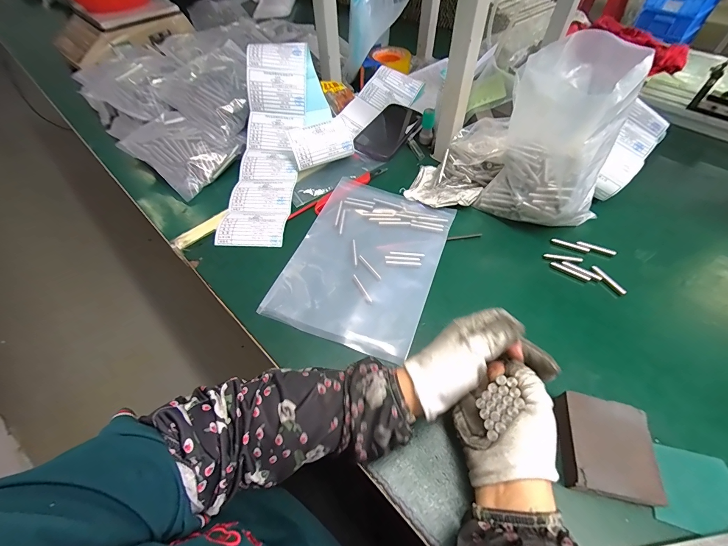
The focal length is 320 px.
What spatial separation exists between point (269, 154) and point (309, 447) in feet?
1.608

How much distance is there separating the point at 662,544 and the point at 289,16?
1692 mm

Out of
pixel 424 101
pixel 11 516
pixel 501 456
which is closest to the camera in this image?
pixel 11 516

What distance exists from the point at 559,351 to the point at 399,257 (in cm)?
22.3

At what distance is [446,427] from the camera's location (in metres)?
0.328

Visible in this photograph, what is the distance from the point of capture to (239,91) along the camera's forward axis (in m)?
0.611

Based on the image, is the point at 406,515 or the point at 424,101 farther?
the point at 424,101

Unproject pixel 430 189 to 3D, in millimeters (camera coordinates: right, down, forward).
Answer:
(111, -139, 542)

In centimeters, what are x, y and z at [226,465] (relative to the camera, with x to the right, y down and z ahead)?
(-11.1, 15.4, 26.0)

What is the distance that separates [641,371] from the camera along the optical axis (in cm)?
35.5

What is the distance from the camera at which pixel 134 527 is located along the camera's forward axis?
192 millimetres

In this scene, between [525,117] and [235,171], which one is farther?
[235,171]

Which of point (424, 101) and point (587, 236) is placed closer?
point (587, 236)

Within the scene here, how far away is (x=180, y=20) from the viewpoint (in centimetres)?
100.9

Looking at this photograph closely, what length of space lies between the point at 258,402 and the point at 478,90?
2.278ft

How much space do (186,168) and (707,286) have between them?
0.797m

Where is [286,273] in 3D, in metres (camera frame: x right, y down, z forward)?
(-0.106, 0.000, 0.440)

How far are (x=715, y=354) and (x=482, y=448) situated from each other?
0.315 meters

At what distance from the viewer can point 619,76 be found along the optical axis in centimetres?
32.9

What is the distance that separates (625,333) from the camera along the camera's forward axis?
382 mm

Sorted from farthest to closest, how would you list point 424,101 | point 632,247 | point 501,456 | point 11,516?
point 424,101, point 632,247, point 501,456, point 11,516

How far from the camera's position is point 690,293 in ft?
1.361

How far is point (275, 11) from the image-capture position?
3.987 ft
